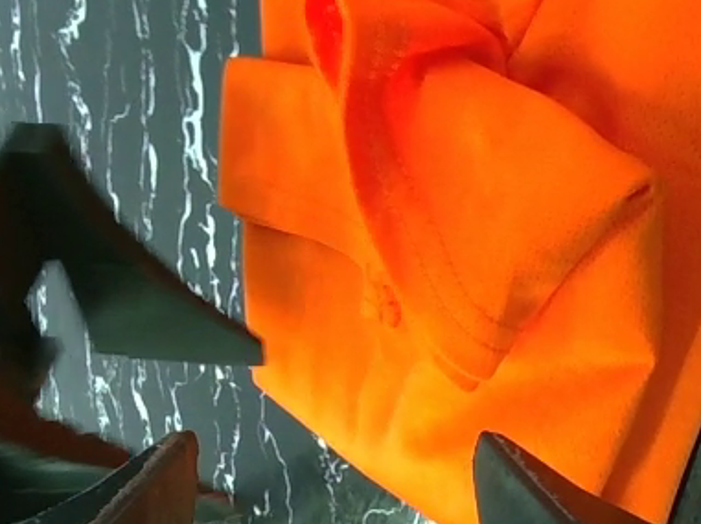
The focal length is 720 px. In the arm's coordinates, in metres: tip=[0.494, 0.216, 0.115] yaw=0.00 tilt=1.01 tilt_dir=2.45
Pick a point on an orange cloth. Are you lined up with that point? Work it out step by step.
Orange cloth: pixel (512, 122)
Where the gripper would land if it went straight down: (533, 376)
Gap right in the picture ≈ -0.001 m
Gap up in the picture ≈ 0.063 m
Picture right, in the arm's axes = (cos(yaw), sin(yaw)) = (cos(0.00), sin(0.00)) = (1.000, 0.000)
Picture up, in the arm's axes = (-sin(yaw), cos(yaw)) = (0.000, 1.000)
Move = gap right × picture right + gap up × picture up = -0.001 × (1.000, 0.000) + 0.063 × (0.000, 1.000) = (-0.001, 0.063) m
Goal = tip + move = (0.494, 0.216) + (-0.001, 0.063) = (0.493, 0.279) m
Distance to move = √((-0.001)² + 0.063²) = 0.063 m
Lined up (within 0.02 m)? 0.063 ≥ 0.02, so no
